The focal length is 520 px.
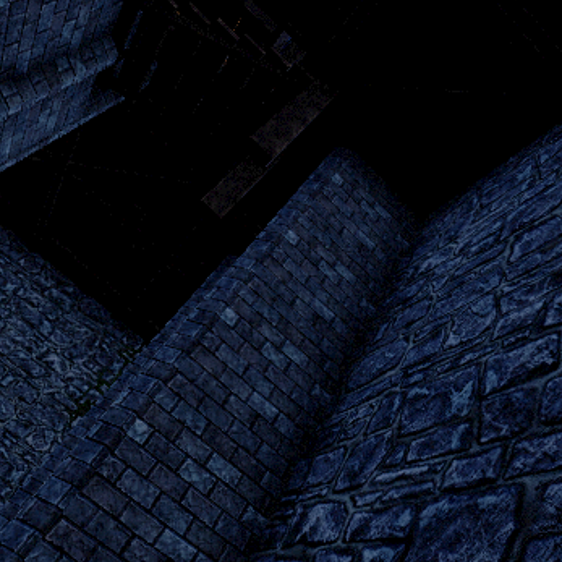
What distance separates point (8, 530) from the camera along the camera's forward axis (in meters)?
4.26

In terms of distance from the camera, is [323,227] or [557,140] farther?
[323,227]

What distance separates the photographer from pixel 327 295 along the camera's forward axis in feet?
21.6

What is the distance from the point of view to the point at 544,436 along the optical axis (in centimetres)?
289

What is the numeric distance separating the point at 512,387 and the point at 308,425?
2.73m

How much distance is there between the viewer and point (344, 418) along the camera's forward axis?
5.29 meters

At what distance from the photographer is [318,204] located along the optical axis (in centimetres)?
717

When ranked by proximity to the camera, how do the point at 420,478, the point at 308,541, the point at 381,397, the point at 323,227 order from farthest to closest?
the point at 323,227 → the point at 381,397 → the point at 308,541 → the point at 420,478

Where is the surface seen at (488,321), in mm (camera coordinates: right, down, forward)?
(1800, 347, 4306)

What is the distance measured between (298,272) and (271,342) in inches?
41.5

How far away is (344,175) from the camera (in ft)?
25.3

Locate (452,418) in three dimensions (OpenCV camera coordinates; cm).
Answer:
(129, 102, 376)

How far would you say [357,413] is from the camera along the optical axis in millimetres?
5126

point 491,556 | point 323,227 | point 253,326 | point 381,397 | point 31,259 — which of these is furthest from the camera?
point 31,259

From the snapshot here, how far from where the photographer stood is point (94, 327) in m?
15.5

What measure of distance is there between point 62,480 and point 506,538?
11.5 ft

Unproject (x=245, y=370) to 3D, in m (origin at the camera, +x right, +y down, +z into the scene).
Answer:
(-0.34, 0.94, 5.59)

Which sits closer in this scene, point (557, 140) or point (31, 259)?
point (557, 140)

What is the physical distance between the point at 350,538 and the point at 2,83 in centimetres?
543

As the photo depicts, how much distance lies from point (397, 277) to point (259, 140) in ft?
8.81

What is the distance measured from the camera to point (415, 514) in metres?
3.36

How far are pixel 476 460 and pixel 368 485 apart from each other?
43.4 inches

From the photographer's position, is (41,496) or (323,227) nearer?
(41,496)
